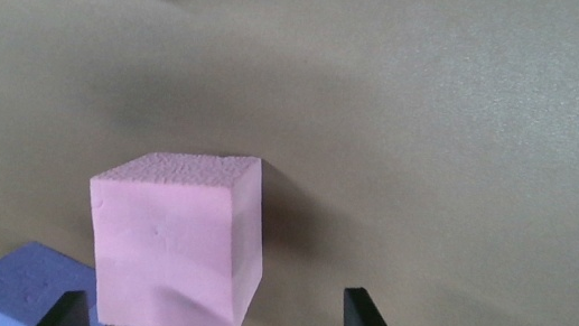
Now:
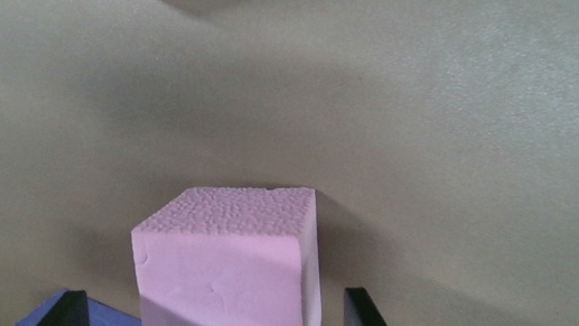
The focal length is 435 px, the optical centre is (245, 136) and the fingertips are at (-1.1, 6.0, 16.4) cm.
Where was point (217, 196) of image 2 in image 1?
[173, 159]
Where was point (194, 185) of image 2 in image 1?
[155, 150]
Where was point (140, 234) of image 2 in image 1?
[97, 182]
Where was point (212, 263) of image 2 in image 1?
[157, 208]
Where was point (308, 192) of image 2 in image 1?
[254, 160]
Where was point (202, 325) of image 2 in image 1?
[146, 263]
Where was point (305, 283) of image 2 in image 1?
[239, 232]
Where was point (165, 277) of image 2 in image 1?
[117, 220]
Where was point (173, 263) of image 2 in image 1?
[124, 208]
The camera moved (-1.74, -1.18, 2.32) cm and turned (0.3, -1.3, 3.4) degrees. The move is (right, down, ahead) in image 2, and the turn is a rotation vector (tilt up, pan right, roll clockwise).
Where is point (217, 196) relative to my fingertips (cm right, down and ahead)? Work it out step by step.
Same point in image 1: (173, 159)
Lens distortion: small
Without the rotation = (173, 159) rotated by (-0.3, 1.3, -3.4) degrees = (185, 165)
Parallax in x = 185 - 217 = -32 px
Pixels from centre = 185 - 245 = -60 px
Depth = (focal length * move right - pixels from centre * move ahead) / parallax = (435 * (-1.74) - (-60) * 2.32) / (-32) = (-756.9 - (-139.2)) / (-32) = -617.7 / (-32) = 19.3 cm
Right of the camera = (x - centre x) * depth / focal length = (217 - 245) * 19.3 / 435 = -1.2 cm
Down from the camera = (y - centre y) * depth / focal length = (196 - 136) * 19.3 / 435 = 2.7 cm
Offset = (right, down, depth) - fingertips = (-1.2, 2.7, 19.3) - (-1.1, 6.0, 16.4) = (-0.1, -3.3, 2.9) cm
If I closed now, would that point be between the fingertips? no
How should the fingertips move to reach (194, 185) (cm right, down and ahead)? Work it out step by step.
Same point in image 1: (155, 150)
Lens distortion: small
Without the rotation = (155, 150) rotated by (-0.3, 1.3, -3.4) degrees = (166, 157)
Parallax in x = 166 - 194 = -28 px
Pixels from centre = 166 - 245 = -79 px
Depth = (focal length * move right - pixels from centre * move ahead) / parallax = (435 * (-1.74) - (-79) * 2.32) / (-28) = (-756.9 - (-183.28)) / (-28) = -573.62 / (-28) = 20.5 cm
Right of the camera = (x - centre x) * depth / focal length = (194 - 245) * 20.5 / 435 = -2.4 cm
Down from the camera = (y - centre y) * depth / focal length = (185 - 136) * 20.5 / 435 = 2.3 cm
Offset = (right, down, depth) - fingertips = (-2.4, 2.3, 20.5) - (-1.1, 6.0, 16.4) = (-1.3, -3.7, 4.1) cm
If I closed now, would that point be between the fingertips? no
